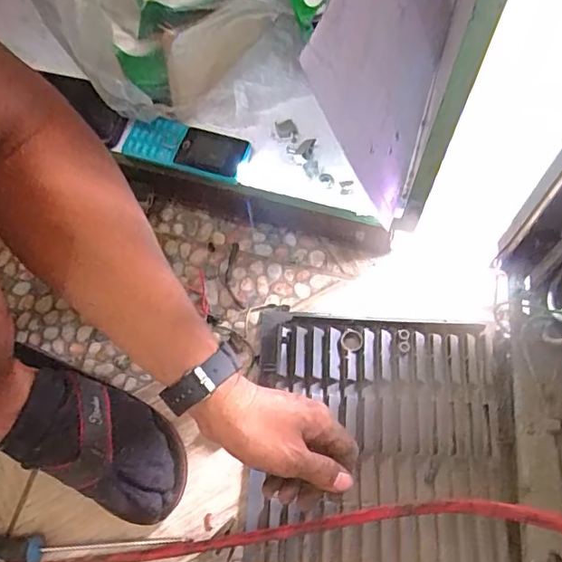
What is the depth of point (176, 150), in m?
0.517
